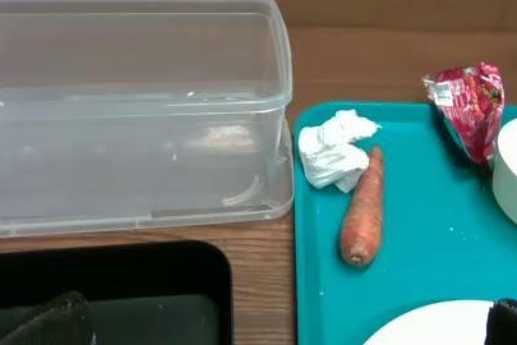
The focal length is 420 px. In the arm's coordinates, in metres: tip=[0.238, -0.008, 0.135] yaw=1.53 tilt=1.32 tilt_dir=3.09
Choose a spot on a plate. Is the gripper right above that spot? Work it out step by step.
Plate: at (444, 325)
Going straight down, the gripper lands: below the picture
Error right in the picture ≈ 0.095 m
Error up in the picture ≈ 0.071 m
Picture right, in the arm's axes = (cos(yaw), sin(yaw)) = (cos(1.53), sin(1.53)) = (0.041, 0.999)
Picture up, in the arm's axes = (-sin(yaw), cos(yaw)) = (-0.999, 0.041)
Move = error right × picture right + error up × picture up = 0.095 × (0.041, 0.999) + 0.071 × (-0.999, 0.041) = (-0.067, 0.098) m
Goal = tip + move = (0.238, -0.008) + (-0.067, 0.098) = (0.171, 0.090) m
Distance to move = √((-0.067)² + 0.098²) = 0.119 m
Lined up (within 0.02 m)? 0.119 ≥ 0.02, so no
